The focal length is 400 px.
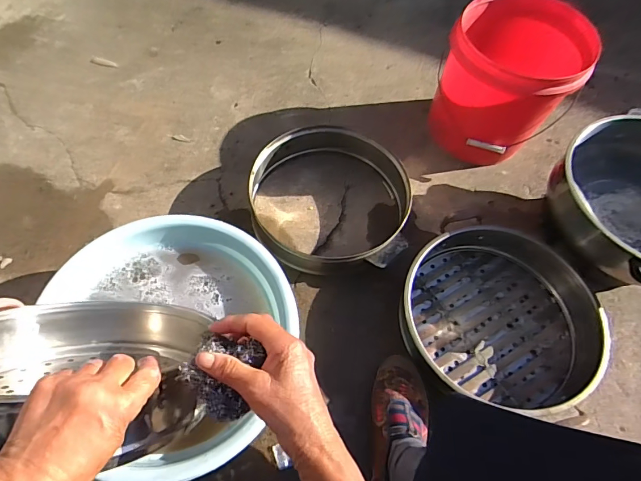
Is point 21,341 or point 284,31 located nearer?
point 21,341

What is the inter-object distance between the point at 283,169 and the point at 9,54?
0.805m

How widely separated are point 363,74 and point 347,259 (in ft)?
1.789

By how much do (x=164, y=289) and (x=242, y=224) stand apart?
236mm

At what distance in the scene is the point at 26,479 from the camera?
0.227 m

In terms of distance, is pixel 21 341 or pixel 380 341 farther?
pixel 380 341

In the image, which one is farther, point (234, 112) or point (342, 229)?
point (234, 112)

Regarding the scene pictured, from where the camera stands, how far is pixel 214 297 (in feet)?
2.023

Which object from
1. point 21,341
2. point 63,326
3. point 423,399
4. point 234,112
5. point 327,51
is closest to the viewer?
point 21,341

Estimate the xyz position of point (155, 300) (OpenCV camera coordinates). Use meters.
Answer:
(-0.260, 0.095, 0.605)

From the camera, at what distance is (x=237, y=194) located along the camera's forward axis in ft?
2.697

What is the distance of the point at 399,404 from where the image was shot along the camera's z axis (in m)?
0.599

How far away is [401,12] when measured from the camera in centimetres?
115.4

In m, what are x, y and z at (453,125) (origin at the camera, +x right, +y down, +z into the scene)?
(0.265, -0.231, 0.850)

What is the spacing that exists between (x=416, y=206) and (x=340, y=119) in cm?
27.2

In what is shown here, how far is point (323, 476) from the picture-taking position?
0.880ft

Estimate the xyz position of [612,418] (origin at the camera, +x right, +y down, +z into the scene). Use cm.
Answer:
(47.6, 29.3, 68.2)

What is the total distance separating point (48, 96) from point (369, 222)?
2.692 ft

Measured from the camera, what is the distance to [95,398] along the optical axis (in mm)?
256

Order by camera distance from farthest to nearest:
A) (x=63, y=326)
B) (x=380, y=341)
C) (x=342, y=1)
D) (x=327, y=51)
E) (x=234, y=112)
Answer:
(x=342, y=1) → (x=327, y=51) → (x=234, y=112) → (x=380, y=341) → (x=63, y=326)

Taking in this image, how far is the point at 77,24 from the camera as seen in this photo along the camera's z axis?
3.491ft

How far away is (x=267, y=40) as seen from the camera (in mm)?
1071

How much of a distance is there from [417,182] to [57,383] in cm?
76.0
